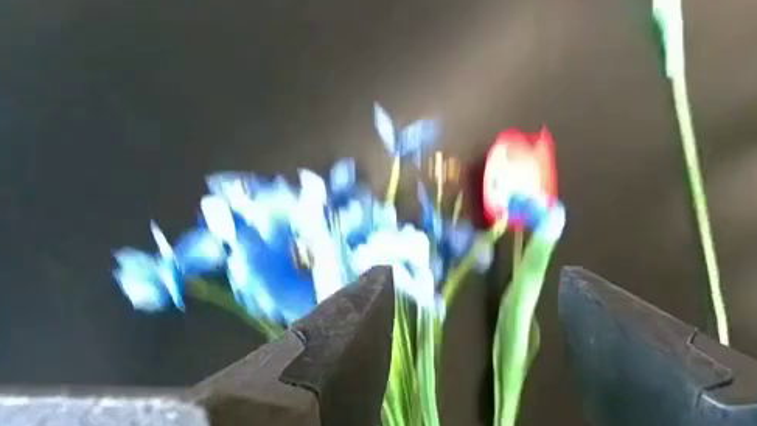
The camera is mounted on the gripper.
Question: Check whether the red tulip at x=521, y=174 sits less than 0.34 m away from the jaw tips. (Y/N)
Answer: Y.

